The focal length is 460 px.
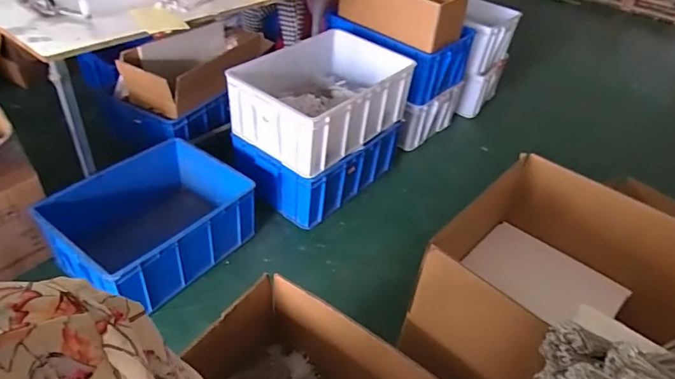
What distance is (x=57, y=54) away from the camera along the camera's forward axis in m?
1.096

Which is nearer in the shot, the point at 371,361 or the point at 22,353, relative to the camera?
the point at 22,353

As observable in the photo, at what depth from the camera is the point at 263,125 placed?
1537mm

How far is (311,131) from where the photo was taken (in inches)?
55.36

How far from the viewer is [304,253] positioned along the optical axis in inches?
62.32

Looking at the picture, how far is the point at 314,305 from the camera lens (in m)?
0.927

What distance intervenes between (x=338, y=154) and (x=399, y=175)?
1.751 feet

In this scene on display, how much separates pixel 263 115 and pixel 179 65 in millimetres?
563

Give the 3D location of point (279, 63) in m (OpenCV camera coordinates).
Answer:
(-0.221, -0.484, 1.756)

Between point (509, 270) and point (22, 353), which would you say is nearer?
point (22, 353)

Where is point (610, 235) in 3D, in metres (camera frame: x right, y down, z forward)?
(0.601, 0.102, 1.010)

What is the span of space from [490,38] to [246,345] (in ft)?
6.019

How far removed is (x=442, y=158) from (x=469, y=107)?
0.425 meters

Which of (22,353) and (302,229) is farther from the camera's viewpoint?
(302,229)

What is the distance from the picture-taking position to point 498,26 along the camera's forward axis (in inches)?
86.96

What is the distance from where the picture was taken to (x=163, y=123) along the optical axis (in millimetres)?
1708

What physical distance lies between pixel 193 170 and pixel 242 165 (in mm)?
174

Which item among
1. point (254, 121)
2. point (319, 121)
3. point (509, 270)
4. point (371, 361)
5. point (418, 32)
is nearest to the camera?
point (371, 361)

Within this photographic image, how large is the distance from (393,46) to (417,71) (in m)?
0.138

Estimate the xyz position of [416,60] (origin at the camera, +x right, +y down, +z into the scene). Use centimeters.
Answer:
(30.2, -49.8, 176.3)

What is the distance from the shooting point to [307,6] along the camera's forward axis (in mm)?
2074

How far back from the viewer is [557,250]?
43.11 inches

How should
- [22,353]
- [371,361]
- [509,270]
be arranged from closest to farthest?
1. [22,353]
2. [371,361]
3. [509,270]
